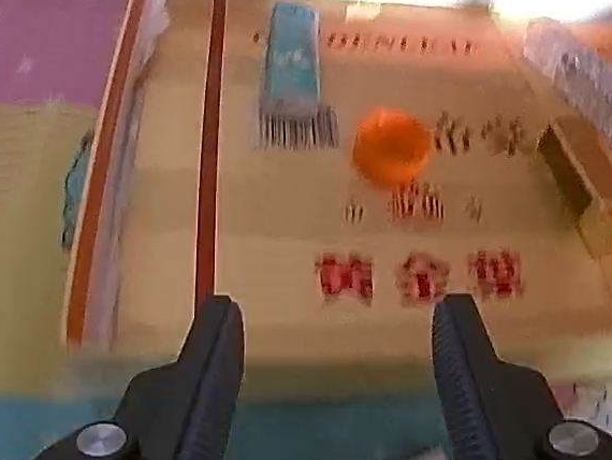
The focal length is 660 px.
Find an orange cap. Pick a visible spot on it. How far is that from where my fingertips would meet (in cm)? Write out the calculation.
Where the fingertips would meet: pixel (342, 315), depth ≈ 13.1 cm
Orange cap: pixel (393, 145), depth ≈ 24.9 cm
Forward = object depth - fingertip depth = 24.9 - 13.1 = 11.8 cm
Right of the fingertips ≈ 1.9 cm
Down from the fingertips ≈ -3.4 cm
Distance = √(forward² + right² + down²) = √(11.8² + 1.9² + (-3.4)²) = 12.4 cm
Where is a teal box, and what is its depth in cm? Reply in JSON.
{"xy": [293, 59], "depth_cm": 27.7}
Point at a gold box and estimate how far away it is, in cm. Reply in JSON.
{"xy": [592, 188], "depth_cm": 24.3}
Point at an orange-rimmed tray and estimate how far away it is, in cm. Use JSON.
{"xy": [108, 145], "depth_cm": 22.1}
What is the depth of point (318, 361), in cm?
16.7
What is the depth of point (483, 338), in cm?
10.3
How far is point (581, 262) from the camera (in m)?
0.240
